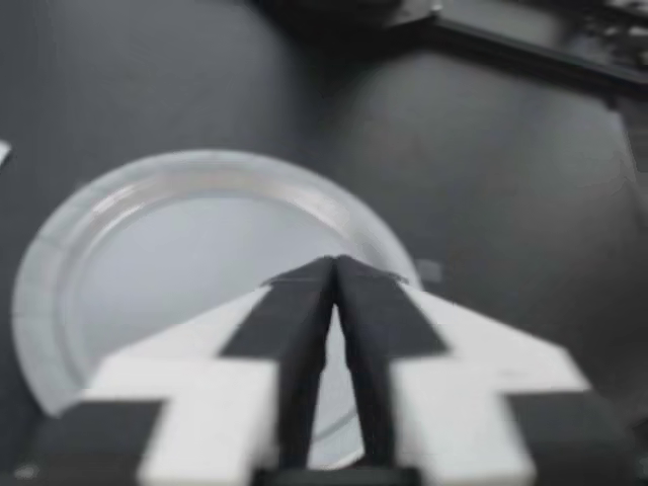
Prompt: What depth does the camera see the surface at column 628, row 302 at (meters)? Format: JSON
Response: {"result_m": 0.51}

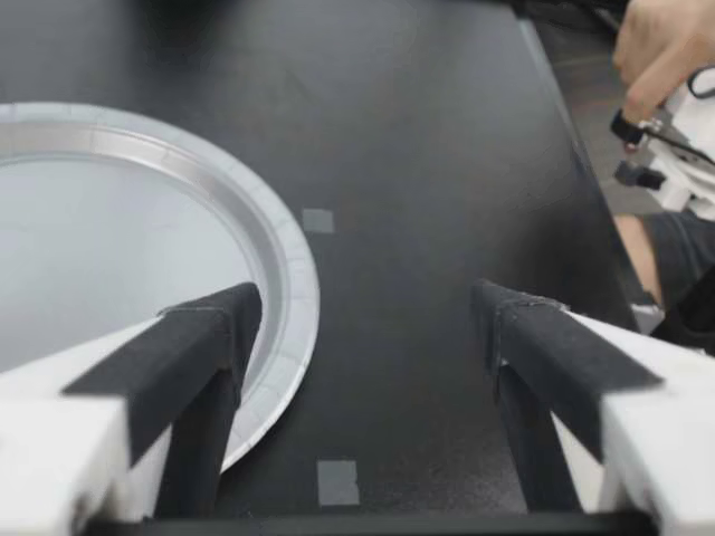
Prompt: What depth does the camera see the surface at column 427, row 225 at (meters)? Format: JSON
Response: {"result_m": 0.45}

